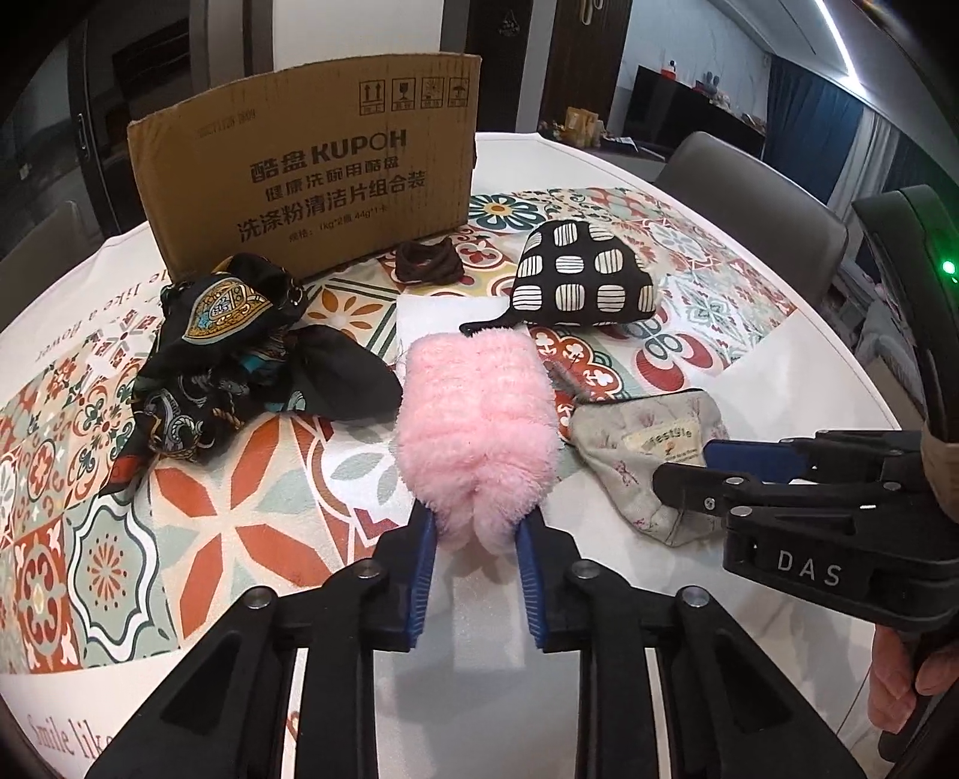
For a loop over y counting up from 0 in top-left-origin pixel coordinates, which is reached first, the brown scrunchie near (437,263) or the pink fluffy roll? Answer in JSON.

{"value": "the brown scrunchie"}

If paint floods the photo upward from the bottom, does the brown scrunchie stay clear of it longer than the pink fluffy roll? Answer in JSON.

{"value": "yes"}

